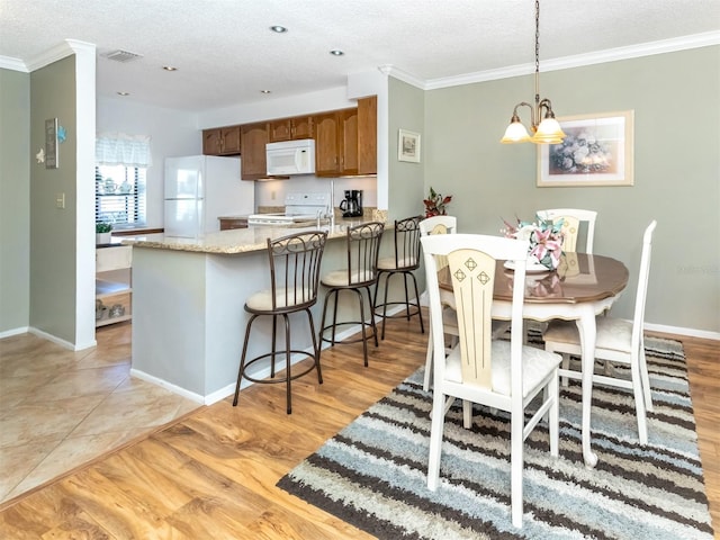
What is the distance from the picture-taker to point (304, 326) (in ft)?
11.1

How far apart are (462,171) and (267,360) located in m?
2.78

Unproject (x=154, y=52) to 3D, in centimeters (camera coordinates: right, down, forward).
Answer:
(-165, -175, 373)

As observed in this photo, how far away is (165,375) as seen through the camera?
2867 mm

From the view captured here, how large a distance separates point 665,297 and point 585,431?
7.95ft

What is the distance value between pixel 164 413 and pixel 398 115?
329 cm

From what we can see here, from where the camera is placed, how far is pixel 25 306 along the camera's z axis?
4.05 metres

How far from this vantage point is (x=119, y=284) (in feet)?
14.9

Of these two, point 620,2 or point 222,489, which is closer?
point 222,489

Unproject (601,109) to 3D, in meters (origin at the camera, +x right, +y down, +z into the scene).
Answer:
(2.04, -1.35, 3.91)

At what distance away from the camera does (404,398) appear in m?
2.66

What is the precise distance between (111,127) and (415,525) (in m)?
5.48

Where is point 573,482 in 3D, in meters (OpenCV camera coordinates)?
(0.87, 0.86, 1.88)

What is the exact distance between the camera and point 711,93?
351cm

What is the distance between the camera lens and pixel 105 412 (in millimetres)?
2562

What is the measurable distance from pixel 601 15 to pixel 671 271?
2.08 metres

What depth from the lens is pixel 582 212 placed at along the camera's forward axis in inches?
138

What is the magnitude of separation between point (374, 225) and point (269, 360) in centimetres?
121

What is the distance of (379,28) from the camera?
327 centimetres

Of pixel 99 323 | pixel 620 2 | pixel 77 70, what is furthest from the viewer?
pixel 99 323

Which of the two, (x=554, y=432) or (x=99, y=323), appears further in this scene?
(x=99, y=323)

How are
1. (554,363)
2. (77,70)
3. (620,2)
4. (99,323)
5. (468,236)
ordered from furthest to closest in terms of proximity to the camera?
(99,323) > (77,70) > (620,2) > (554,363) > (468,236)

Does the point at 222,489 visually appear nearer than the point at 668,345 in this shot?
Yes
